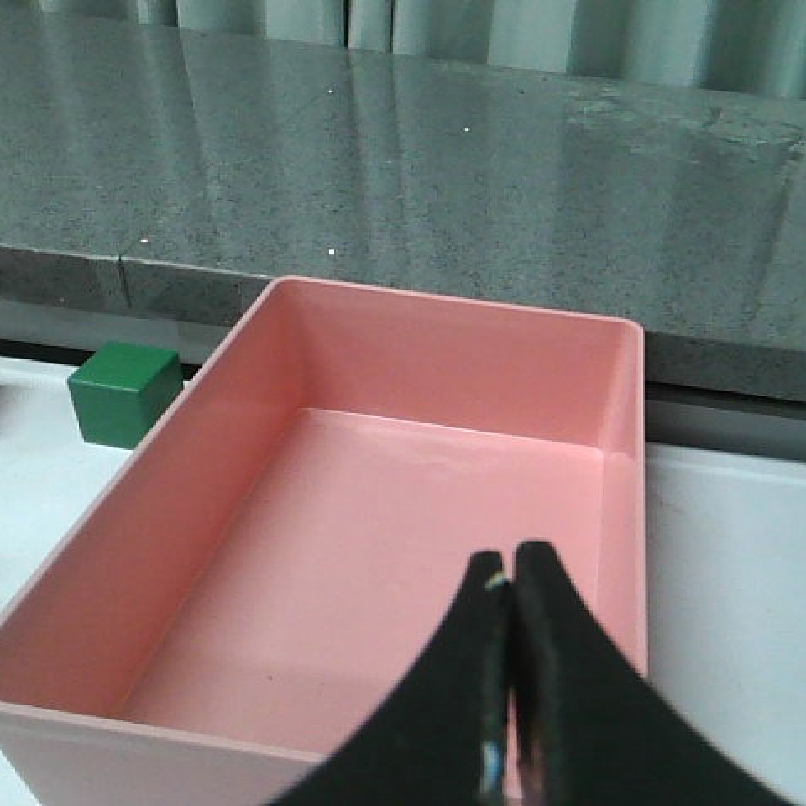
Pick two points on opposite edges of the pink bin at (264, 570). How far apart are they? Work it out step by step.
Physical size ≈ 23.8 cm
Edges: (62, 542), (643, 542)
Apparent size = 643 - 62 = 581 px
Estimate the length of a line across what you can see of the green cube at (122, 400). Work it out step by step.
Physical size ≈ 6.6 cm
Edges: (116, 446), (130, 345)
Apparent size = sqrt((130 - 116)^2 + (446 - 345)^2) = 102 px
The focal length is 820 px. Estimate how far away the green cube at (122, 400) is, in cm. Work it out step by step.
Distance = focal length * physical size / apparent size = 820 * 6.6 / 102 = 53.1 cm
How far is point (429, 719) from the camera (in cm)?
7.3
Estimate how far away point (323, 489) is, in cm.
50.6
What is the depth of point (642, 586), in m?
0.336
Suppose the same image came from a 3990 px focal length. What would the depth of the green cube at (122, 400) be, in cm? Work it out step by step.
Distance = focal length * physical size / apparent size = 3990 * 6.6 / 102 = 258.2 cm
